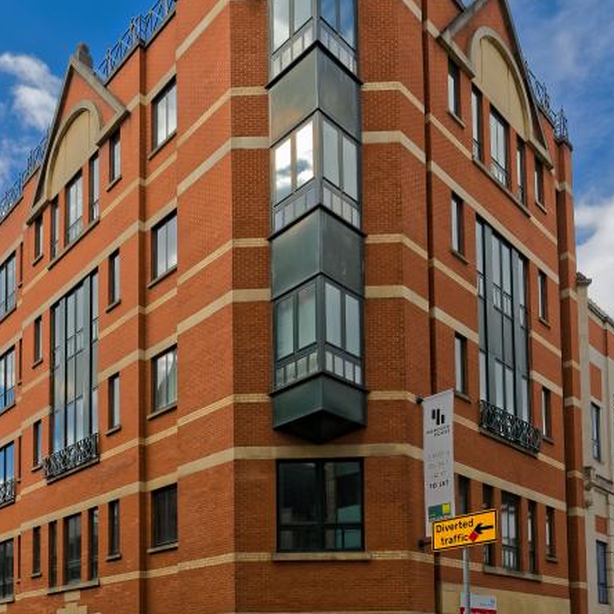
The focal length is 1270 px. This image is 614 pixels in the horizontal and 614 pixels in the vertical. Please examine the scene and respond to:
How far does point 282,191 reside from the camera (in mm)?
29427

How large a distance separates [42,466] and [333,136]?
1901 centimetres

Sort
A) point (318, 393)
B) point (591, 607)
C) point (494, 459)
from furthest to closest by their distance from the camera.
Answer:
point (591, 607) > point (494, 459) > point (318, 393)

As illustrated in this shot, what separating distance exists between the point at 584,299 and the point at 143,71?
56.4ft

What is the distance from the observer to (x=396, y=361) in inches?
1144

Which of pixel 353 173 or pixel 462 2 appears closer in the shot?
pixel 353 173

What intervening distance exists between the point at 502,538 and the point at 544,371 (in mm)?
6753

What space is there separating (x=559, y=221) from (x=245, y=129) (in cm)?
1672

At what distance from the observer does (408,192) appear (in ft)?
98.7

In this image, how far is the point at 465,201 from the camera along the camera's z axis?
3384 centimetres

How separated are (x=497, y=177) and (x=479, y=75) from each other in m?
3.02

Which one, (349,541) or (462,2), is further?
(462,2)

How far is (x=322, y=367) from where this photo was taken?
1082 inches

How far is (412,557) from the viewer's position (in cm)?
2813

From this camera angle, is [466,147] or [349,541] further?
[466,147]

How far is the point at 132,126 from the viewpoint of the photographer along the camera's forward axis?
3679cm

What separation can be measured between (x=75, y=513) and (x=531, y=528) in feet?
44.8

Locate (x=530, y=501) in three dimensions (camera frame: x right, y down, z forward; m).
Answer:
(6.39, 5.54, 36.77)

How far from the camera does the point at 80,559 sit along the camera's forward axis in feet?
126

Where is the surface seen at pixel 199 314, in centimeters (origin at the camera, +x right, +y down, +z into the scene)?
(-262, 18, 3102)

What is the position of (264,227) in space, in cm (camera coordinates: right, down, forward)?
(-99, -187, 2974)

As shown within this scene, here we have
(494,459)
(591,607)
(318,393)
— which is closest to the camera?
(318,393)

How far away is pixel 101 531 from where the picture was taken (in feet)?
121
